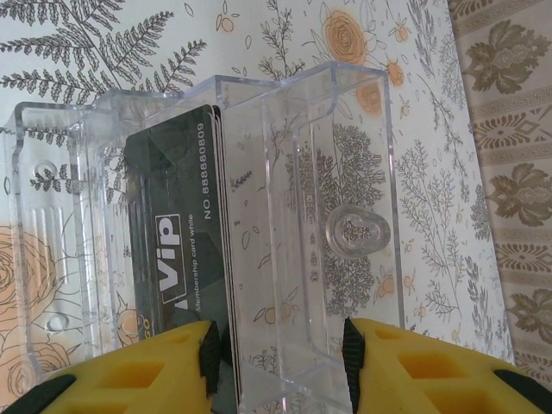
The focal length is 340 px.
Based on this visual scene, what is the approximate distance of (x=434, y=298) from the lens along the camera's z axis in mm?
286

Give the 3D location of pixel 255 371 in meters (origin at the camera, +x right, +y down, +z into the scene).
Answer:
(-0.013, 0.091, 0.186)

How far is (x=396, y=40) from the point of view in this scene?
26.8cm

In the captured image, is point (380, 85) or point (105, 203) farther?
point (380, 85)

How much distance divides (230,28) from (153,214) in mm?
123

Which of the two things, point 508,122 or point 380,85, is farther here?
point 508,122

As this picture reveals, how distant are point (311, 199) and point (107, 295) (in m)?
0.12

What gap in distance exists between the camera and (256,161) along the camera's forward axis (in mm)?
191

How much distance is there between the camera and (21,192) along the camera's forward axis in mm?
130

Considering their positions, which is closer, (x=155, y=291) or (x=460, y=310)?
(x=155, y=291)

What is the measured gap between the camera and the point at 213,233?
0.321 ft

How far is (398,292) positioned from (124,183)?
0.686ft

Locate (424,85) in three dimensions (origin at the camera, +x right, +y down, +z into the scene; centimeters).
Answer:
(12.6, -10.4, 28.9)

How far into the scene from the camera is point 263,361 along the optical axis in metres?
0.19

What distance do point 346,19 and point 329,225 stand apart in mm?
146

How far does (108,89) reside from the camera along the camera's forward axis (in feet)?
0.49

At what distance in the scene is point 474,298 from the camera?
326 millimetres
